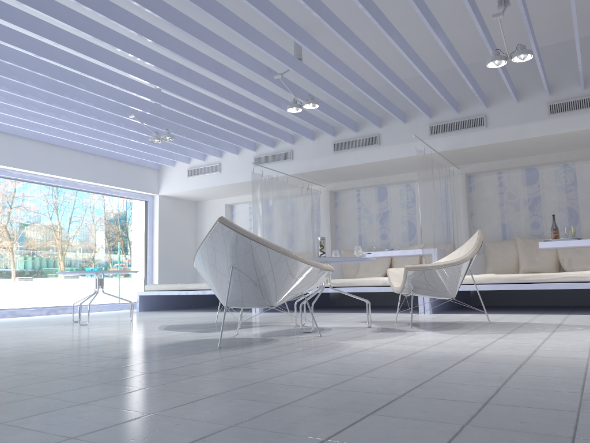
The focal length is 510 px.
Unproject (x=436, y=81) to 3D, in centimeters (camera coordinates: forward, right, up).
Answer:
(568, 157, 155)

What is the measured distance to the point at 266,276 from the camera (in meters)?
3.07

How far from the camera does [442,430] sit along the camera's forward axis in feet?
3.89

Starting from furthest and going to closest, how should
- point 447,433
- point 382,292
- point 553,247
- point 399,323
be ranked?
point 382,292 → point 553,247 → point 399,323 → point 447,433

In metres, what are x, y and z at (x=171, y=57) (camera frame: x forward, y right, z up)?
(6.13, -1.47, 1.96)

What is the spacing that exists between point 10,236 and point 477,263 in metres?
7.47

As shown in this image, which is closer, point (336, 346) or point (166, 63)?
point (336, 346)

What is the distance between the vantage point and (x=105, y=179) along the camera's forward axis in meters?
8.17

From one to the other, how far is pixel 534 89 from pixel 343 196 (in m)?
3.44

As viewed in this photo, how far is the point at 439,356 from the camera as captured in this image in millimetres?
2346

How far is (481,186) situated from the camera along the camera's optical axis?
24.4 feet

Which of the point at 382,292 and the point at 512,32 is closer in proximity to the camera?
the point at 512,32

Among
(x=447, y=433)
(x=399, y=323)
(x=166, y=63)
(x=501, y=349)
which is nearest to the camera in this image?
(x=447, y=433)

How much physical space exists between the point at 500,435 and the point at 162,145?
7307mm

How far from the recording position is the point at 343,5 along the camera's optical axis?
506 centimetres

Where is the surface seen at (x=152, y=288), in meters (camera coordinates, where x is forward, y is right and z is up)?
(7.61, -2.12, -1.00)

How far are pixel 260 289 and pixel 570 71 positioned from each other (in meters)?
4.86

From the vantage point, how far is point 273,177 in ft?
23.7

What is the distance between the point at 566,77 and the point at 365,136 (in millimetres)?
2516

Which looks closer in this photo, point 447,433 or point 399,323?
point 447,433

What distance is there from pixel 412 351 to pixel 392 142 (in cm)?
477

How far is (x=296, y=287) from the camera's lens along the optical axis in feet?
10.4

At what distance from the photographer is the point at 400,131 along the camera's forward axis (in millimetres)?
6880
